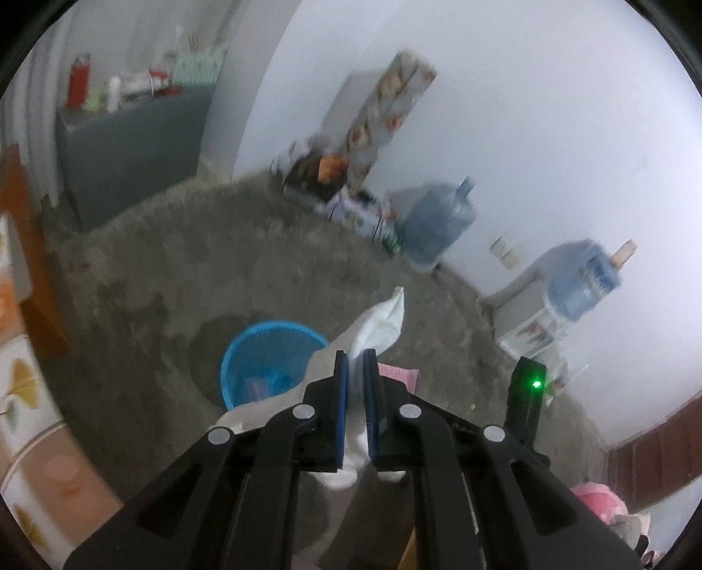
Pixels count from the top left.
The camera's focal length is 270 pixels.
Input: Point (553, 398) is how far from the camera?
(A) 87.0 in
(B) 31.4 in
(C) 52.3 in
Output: C
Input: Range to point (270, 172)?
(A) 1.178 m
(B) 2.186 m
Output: A
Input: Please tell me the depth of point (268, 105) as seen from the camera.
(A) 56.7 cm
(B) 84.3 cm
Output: B
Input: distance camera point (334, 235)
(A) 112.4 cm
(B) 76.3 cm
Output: A
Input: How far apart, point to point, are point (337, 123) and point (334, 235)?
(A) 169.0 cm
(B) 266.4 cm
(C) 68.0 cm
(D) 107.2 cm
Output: C
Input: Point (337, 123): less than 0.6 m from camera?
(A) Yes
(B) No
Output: B
